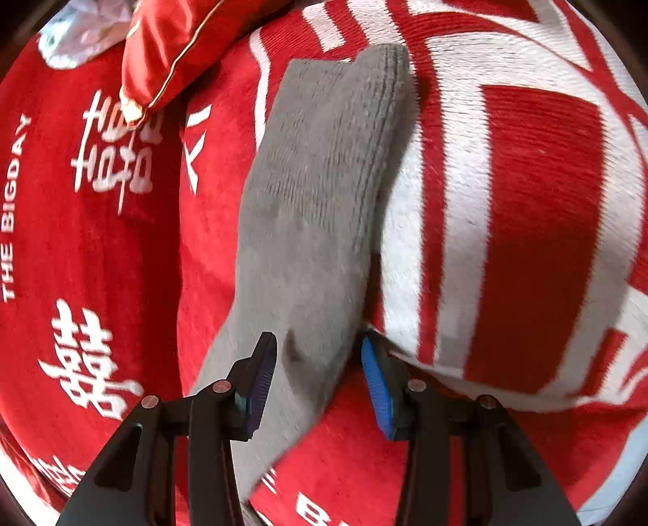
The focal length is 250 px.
Prompt: How do the point at (288, 440) and the point at (340, 375) compare, which is closer to the camera?
Response: the point at (340, 375)

Prompt: How do the point at (315, 356) and the point at (393, 391) compare, which is closer to the camera?
Response: the point at (393, 391)

Prompt: Quick one: depth of the point at (383, 173)?
Response: about 8.3 cm

Prompt: If I'm looking through this camera, how far away is the point at (220, 406)?
Response: about 6.6 cm

Prompt: Not the pixel distance, the real one: how far is the point at (220, 406) from the point at (288, 440)?
Response: about 9.9 cm

